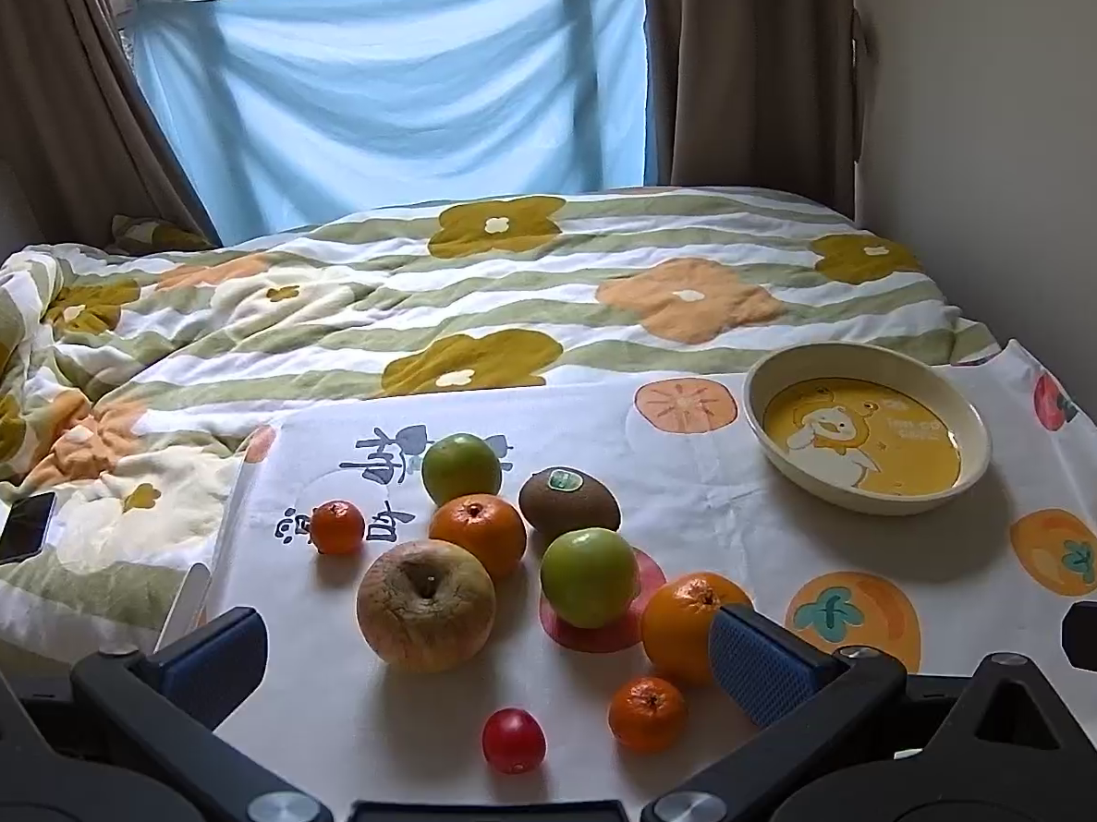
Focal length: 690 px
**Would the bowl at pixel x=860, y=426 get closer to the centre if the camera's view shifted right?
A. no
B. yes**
B. yes

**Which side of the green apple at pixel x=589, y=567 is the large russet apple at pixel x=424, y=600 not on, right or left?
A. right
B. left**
A. right

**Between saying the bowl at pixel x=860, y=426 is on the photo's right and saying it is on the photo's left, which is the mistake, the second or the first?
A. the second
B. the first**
A. the second

